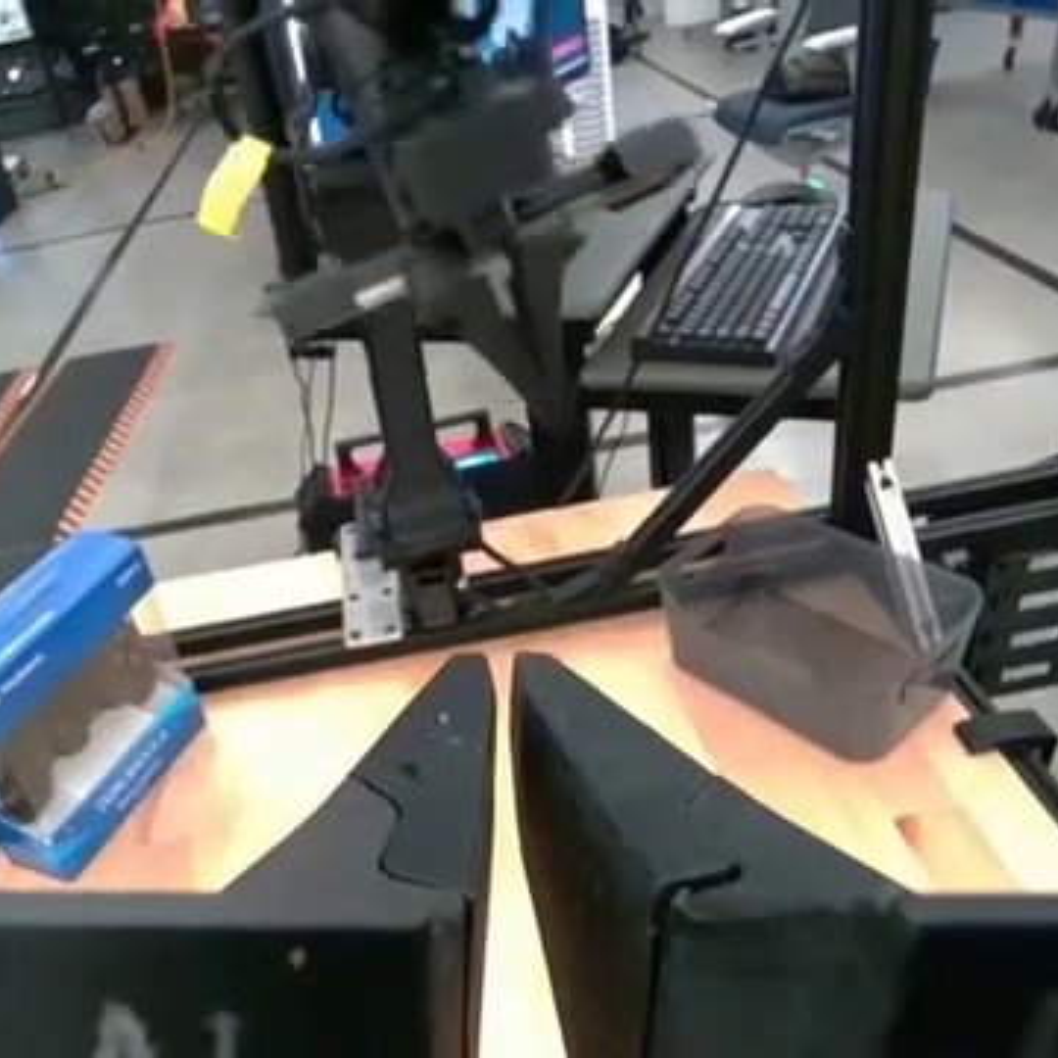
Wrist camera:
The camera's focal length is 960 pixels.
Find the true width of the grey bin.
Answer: about 21.4 centimetres
